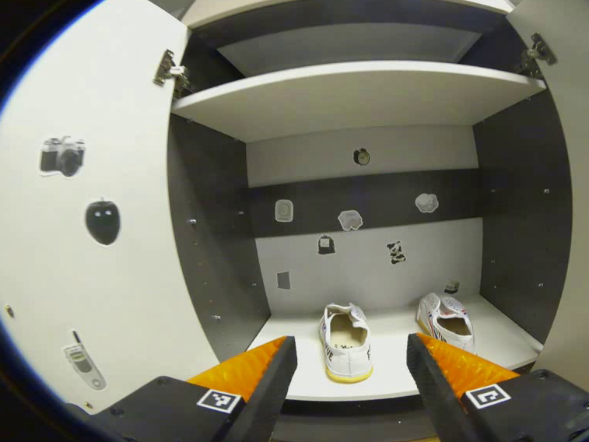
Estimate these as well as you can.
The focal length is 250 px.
In the comparison between the spot at pixel [386, 333] and the spot at pixel [165, 298], the closer to the camera is the spot at pixel [165, 298].
The camera depth at the spot at pixel [425, 214] is 17.8 inches.
The segment joining the spot at pixel [292, 261] and the spot at pixel [410, 285] has a length of 10.5 inches.
The spot at pixel [410, 285] lies at roughly 19.0 inches from the camera.
From the lens, the spot at pixel [236, 327] is about 15.5 inches away.
Of the two, the spot at pixel [292, 261] and the spot at pixel [200, 193], the one nearest the camera is the spot at pixel [200, 193].
